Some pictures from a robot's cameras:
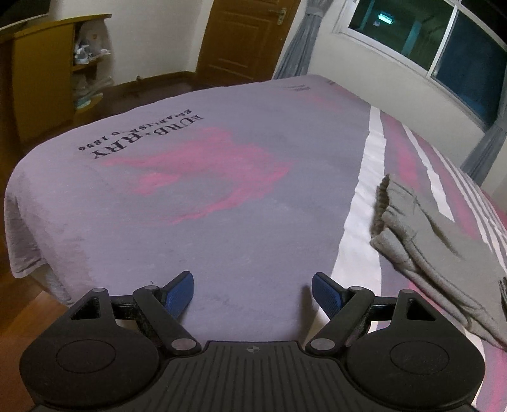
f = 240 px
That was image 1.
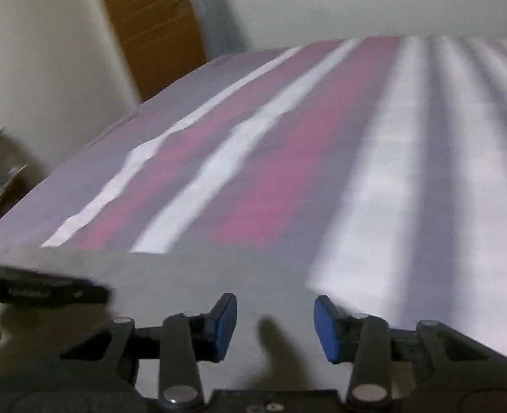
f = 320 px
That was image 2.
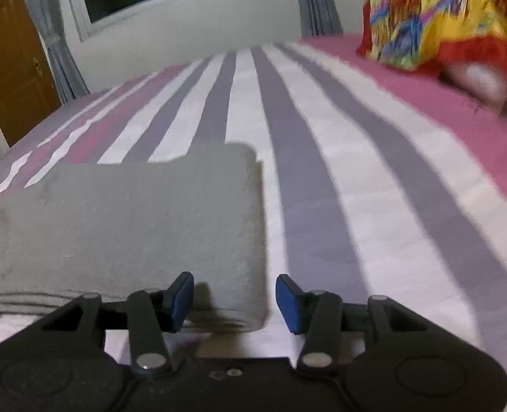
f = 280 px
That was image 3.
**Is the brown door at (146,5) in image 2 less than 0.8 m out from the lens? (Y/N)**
N

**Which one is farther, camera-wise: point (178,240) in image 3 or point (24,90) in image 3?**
Point (24,90) in image 3, it's more distant.

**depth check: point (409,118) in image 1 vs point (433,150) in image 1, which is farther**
That's point (409,118) in image 1.

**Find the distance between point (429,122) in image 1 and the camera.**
Estimated at 1.34 m.

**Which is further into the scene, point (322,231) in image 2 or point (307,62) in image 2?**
Looks like point (307,62) in image 2.

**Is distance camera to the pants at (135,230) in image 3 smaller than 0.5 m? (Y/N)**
Y

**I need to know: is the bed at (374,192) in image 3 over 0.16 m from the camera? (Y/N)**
Y

